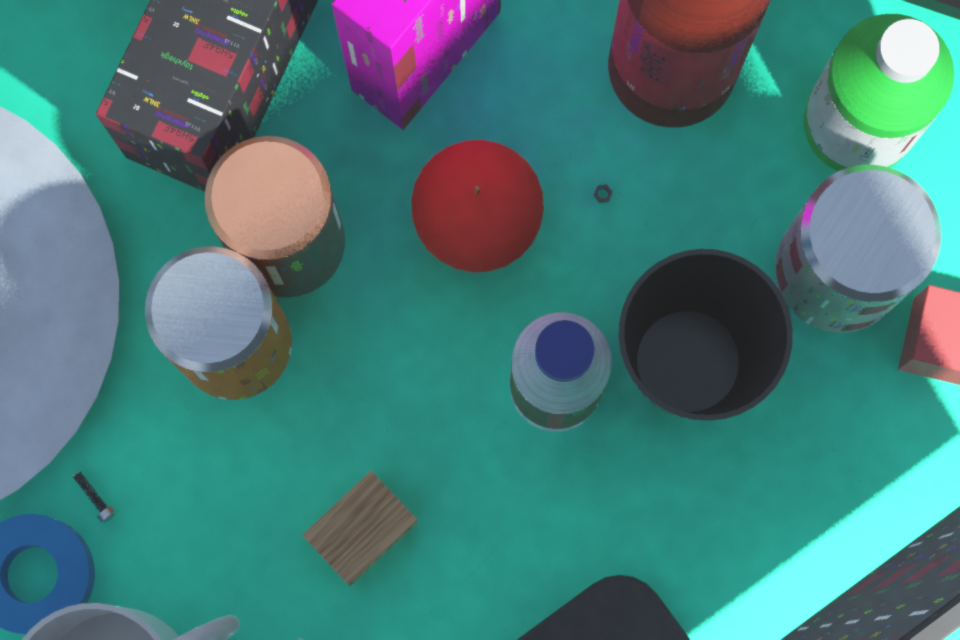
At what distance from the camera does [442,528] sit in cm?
119.0

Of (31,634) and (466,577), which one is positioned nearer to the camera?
(31,634)

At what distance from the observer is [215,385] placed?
113.7 cm

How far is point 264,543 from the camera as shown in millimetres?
1188

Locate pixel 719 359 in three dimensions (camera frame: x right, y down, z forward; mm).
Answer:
(137, 23, 1201)

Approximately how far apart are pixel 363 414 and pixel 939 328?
0.33 metres

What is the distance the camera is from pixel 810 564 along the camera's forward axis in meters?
1.19

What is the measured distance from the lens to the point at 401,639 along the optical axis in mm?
1179

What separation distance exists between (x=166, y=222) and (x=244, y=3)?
151 mm

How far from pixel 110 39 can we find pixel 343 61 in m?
0.14

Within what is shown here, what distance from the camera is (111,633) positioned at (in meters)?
1.18

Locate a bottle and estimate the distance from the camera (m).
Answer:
(559, 371), 1.064 m

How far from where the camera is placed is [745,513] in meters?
1.19

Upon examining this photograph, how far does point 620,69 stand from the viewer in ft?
3.88

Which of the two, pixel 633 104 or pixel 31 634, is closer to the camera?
pixel 31 634

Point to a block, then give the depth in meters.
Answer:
[360, 528], 1.168 meters

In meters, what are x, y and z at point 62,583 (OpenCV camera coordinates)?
(-0.231, 0.146, 1.166)

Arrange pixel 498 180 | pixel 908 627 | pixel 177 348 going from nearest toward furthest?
1. pixel 908 627
2. pixel 177 348
3. pixel 498 180

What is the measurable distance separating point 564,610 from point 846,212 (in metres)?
0.27
